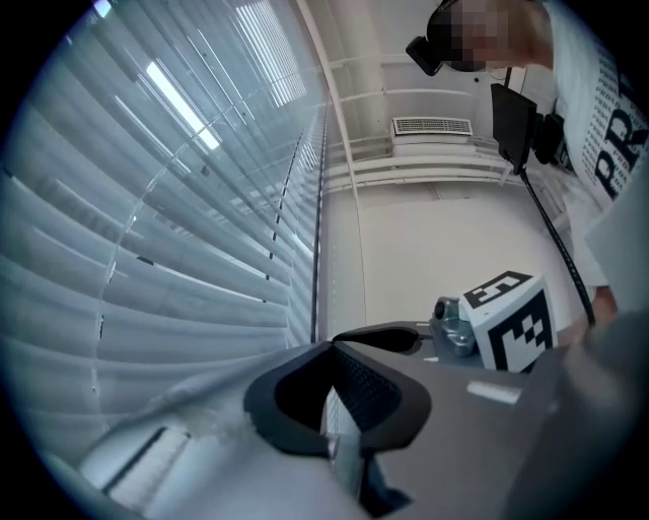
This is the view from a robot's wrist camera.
How far away from the viewer does the spot at 383,123 sit, in feet?
Answer: about 5.0 ft
What's the depth of the spot at 357,152 in this frame, in feet?
Answer: about 5.7 ft
Of the spot at 391,273 and the spot at 365,208, which has the smaller depth?
Answer: the spot at 391,273
Between the spot at 450,279 and the spot at 383,123, how far is it, in feet?
Answer: about 6.9 ft
Need depth of the spot at 449,237 from the camera. (Unit: feet)
Answer: about 5.2 ft
Let me know the depth of the spot at 450,279. (Unit: feet)
Answer: about 4.6 ft
I want to know how far the spot at 387,279 is from the camera. (Unit: feet)
Answer: about 5.1 ft
